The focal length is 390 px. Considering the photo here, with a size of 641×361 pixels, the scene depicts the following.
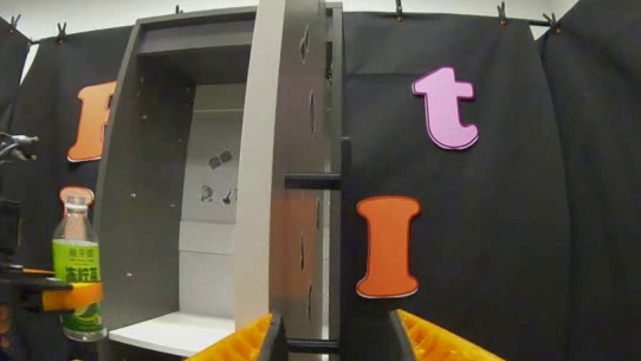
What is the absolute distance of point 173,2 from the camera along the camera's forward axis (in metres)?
1.363

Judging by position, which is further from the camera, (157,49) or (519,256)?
(519,256)

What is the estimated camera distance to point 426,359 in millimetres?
98

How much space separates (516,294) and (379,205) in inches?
11.44

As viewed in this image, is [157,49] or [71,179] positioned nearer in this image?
[157,49]

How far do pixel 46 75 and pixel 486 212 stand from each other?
92.7 centimetres

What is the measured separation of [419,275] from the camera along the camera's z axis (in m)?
0.562

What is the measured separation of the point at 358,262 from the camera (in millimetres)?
573

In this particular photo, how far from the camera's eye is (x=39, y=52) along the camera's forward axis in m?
0.648

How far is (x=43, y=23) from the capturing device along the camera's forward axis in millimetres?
1373

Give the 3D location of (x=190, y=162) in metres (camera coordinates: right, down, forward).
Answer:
(-0.162, -0.023, 0.454)

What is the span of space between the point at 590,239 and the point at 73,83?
1.030 metres

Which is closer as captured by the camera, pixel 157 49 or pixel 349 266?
pixel 157 49

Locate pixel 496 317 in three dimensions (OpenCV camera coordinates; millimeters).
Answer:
(282, 262, 536)

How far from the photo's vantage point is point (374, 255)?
569 millimetres

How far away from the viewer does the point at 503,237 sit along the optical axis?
1.852 ft

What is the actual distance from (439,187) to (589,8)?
0.514 metres

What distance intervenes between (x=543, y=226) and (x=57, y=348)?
948mm

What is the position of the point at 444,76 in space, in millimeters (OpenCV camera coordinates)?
(222, -209, 629)

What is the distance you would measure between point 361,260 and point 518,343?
12.72 inches

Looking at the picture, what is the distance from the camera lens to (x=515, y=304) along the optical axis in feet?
1.765
